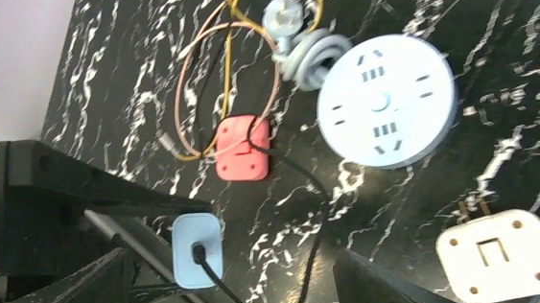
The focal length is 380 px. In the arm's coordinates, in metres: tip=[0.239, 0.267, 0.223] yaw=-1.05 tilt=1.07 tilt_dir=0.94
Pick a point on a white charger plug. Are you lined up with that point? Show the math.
White charger plug: pixel (487, 254)
Where the gripper would land if it went straight down: (384, 240)
Error right in the picture ≈ 0.074 m
Error up in the picture ≈ -0.009 m
Picture right, in the arm's axes = (cos(yaw), sin(yaw)) = (cos(-1.05), sin(-1.05)) = (0.498, -0.867)
Picture up, in the arm's axes = (-sin(yaw), cos(yaw)) = (0.867, 0.498)
Move = error right · picture right + error up · picture up = 0.074 · (0.498, -0.867) + (-0.009) · (0.867, 0.498) = (0.029, -0.069) m
Target = tip + move = (0.239, 0.267) + (0.029, -0.069) = (0.268, 0.198) m
Length of the move = √(0.029² + (-0.069)²) = 0.075 m
Lined up (within 0.02 m)? 0.075 ≥ 0.02, so no
